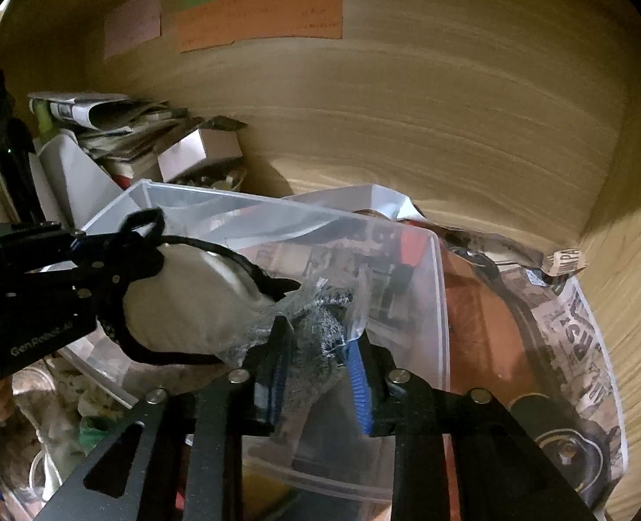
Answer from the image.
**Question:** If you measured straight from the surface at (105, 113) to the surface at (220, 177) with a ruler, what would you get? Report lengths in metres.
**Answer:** about 0.174 metres

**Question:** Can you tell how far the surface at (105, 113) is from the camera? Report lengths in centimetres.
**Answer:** about 20.2 centimetres

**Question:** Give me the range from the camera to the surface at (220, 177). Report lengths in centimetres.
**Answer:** about 27.6 centimetres

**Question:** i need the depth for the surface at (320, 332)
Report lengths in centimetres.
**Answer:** about 11.5 centimetres

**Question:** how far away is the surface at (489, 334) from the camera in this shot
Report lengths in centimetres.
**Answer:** about 19.1 centimetres

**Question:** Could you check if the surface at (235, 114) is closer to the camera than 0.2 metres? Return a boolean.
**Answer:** false

